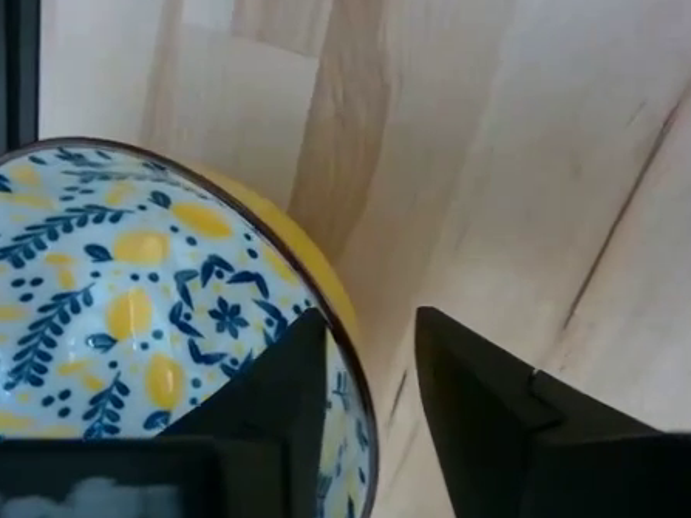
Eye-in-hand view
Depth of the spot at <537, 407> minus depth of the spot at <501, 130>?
Approx. -5.7 cm

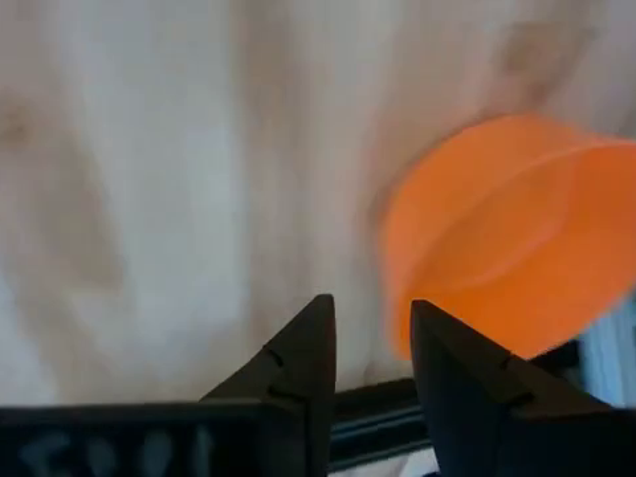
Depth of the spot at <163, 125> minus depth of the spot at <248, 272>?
Approx. -4.9 cm

